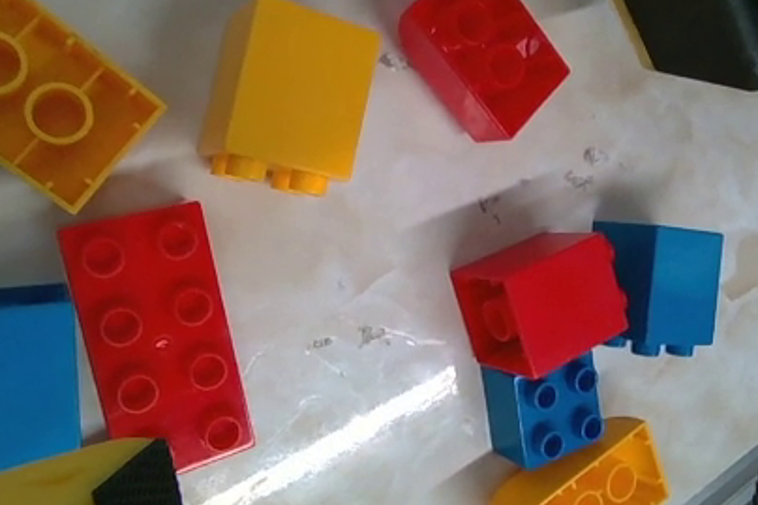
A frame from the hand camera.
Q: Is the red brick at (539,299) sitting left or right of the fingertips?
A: Right.
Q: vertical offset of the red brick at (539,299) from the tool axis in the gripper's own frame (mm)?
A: Down: 44 millimetres.
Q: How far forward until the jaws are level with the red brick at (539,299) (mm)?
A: 110 millimetres.
